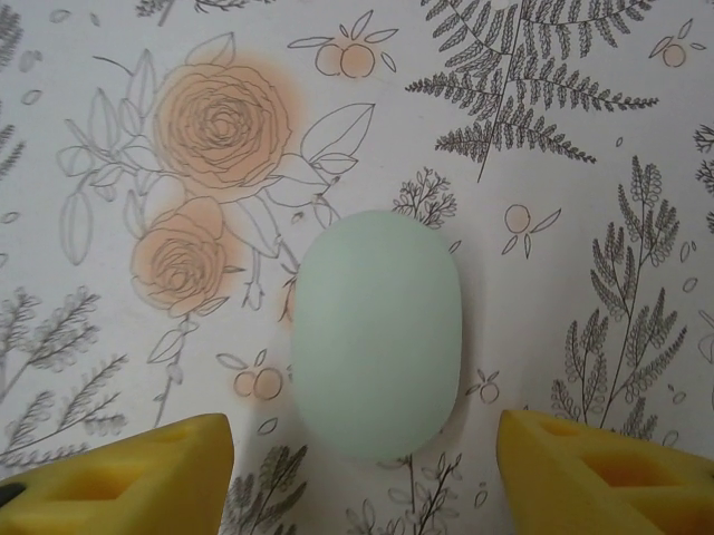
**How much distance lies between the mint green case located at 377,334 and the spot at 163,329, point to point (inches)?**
about 2.4 in

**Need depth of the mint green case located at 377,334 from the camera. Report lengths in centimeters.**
about 12.0 cm

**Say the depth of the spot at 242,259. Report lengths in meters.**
about 0.124 m

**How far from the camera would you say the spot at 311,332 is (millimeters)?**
about 120 mm

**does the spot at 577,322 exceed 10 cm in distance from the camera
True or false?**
true

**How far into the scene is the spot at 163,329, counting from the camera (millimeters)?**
about 122 mm

